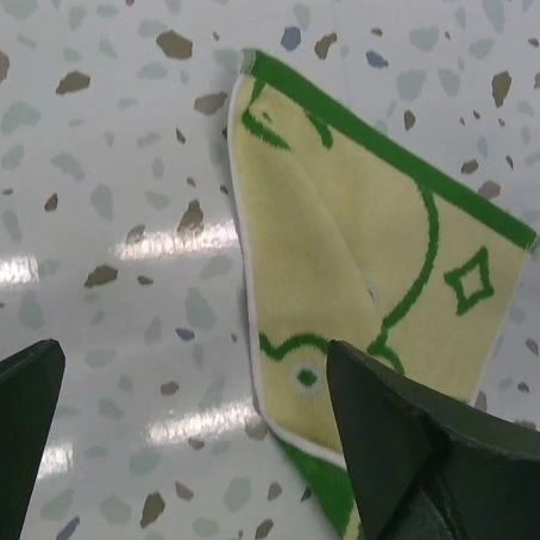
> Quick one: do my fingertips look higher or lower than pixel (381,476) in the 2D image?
higher
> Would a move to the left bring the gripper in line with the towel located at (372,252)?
no
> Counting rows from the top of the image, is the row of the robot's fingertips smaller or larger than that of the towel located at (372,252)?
larger
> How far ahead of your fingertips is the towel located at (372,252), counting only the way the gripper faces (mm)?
120 mm
